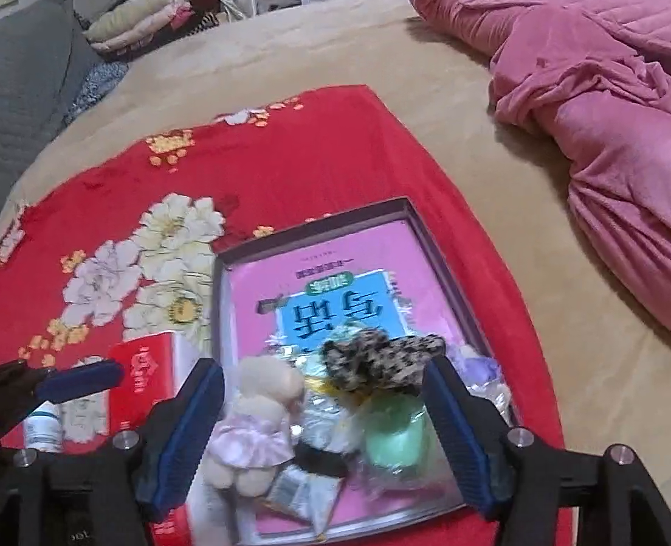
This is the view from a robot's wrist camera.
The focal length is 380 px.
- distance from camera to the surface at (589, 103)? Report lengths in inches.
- 12.7 inches.
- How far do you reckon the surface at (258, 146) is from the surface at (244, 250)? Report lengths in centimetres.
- 24.7 centimetres.
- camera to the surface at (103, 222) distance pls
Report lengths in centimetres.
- 54.7 centimetres.
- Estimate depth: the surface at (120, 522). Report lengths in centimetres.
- 5.3 centimetres.
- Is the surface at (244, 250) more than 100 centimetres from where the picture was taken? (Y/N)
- N.
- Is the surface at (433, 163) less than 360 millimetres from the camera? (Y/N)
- N.
